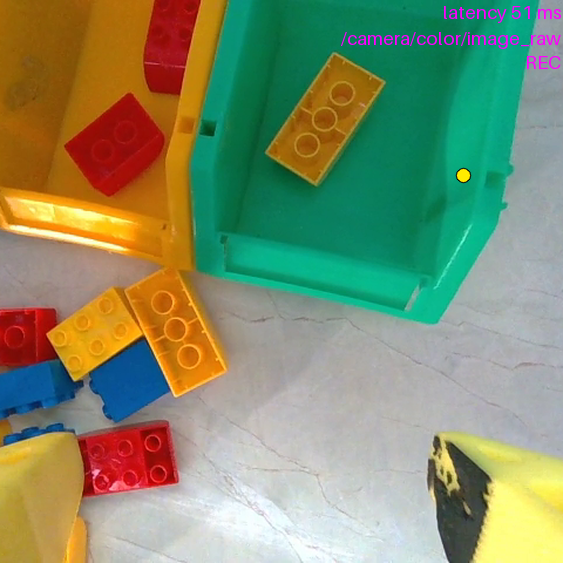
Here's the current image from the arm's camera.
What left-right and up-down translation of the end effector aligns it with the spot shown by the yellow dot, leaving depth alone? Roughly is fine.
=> 88 millimetres to the right; 28 millimetres up.
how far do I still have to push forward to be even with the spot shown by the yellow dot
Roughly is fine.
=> About 124 millimetres.
